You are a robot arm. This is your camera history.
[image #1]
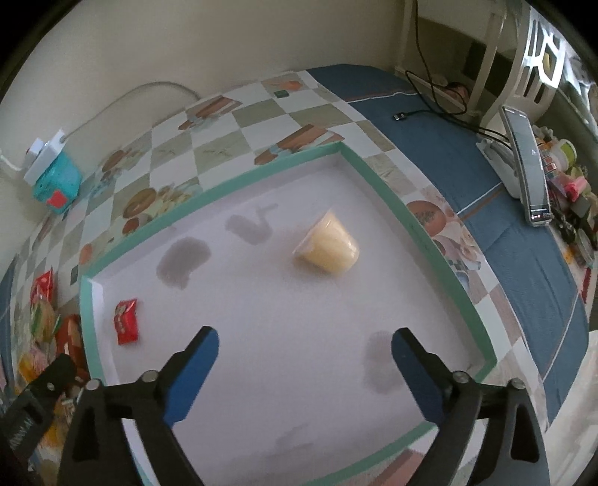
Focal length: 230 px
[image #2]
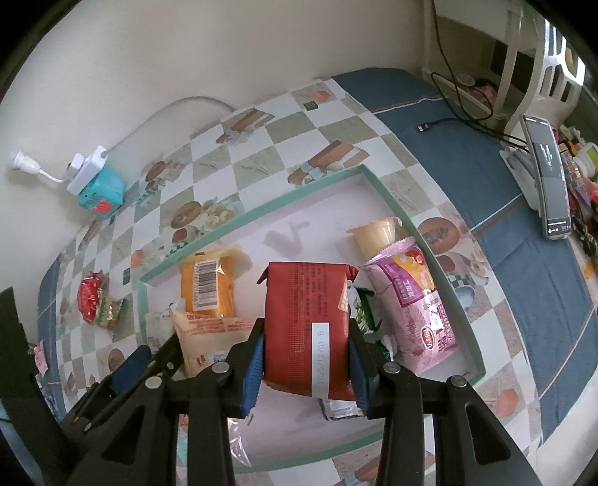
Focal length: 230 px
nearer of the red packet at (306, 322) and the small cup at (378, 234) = the red packet
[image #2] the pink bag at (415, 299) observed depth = 145mm
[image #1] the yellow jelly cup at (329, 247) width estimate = 38mm
